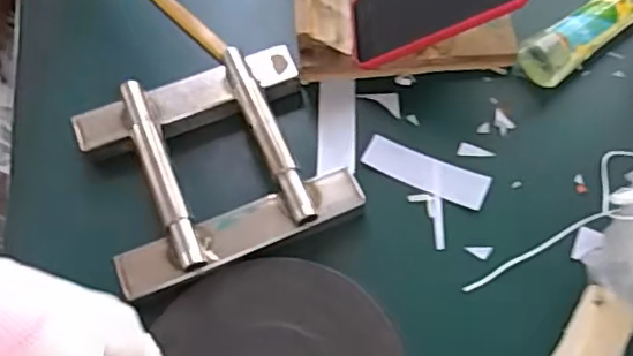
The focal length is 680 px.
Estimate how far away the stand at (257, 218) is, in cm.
56.7
